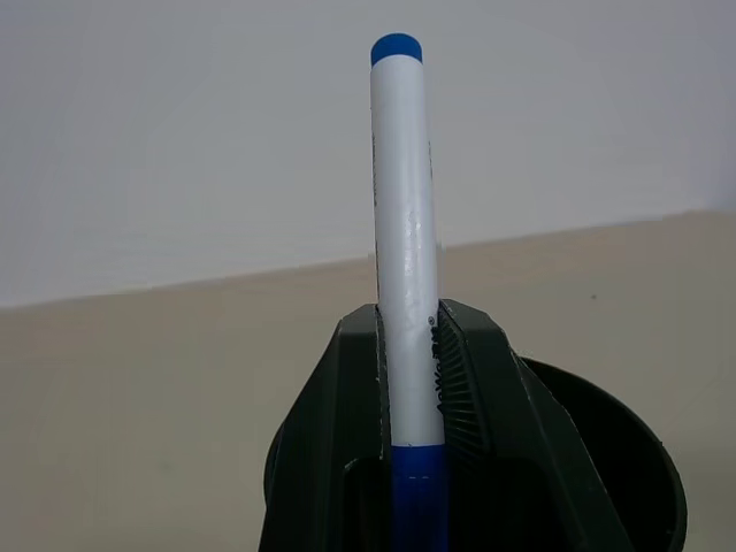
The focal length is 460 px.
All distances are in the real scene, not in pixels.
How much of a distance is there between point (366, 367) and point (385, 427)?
11 millimetres

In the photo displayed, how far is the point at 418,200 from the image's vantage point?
0.318 feet

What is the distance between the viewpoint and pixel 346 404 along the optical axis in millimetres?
63

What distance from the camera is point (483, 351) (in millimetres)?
70

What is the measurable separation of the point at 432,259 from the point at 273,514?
0.059 meters

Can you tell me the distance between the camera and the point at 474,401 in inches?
2.46

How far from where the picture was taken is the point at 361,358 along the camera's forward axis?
0.071m

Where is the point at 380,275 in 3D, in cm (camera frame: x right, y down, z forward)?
(0.2, 0.0, 9.6)

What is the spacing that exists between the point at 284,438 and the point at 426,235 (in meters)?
0.052

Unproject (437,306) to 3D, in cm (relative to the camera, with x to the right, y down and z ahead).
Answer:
(1.4, 0.6, 9.2)

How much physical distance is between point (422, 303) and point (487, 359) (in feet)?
0.081

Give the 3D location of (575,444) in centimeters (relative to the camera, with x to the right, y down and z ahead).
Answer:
(2.8, 2.2, 6.0)

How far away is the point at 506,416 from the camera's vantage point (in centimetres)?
6.0

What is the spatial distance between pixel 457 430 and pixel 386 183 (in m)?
0.054

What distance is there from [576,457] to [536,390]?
10 mm

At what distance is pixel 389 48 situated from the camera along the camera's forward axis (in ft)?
0.341

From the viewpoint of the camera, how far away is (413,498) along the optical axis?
7.4 centimetres

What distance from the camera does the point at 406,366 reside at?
84 millimetres
